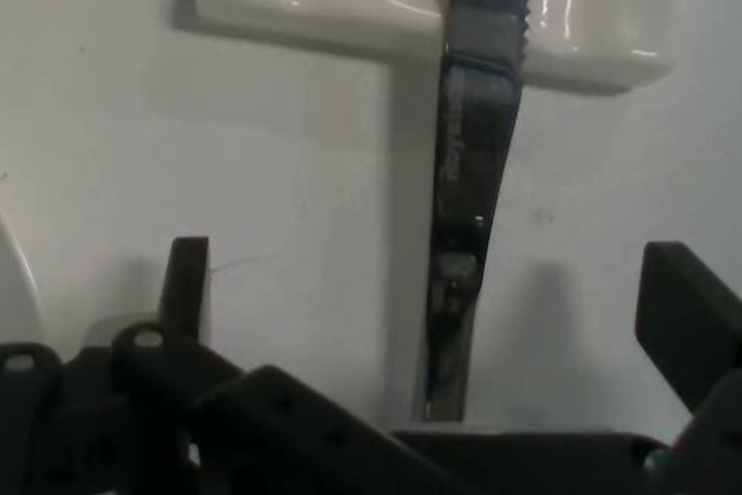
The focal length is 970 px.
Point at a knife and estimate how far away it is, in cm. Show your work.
Pixel: (487, 20)
Opposite edges: (442, 69), (521, 75)
Apparent size = √((521 - 442)² + (75 - 69)²) = 79 px
True size ≈ 1.7 cm
Distance = focal length × true size / apparent size = 970 × 1.7 / 79 = 20.9 cm
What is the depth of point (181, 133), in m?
0.222
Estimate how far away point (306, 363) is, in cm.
21.9
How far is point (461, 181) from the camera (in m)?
0.215
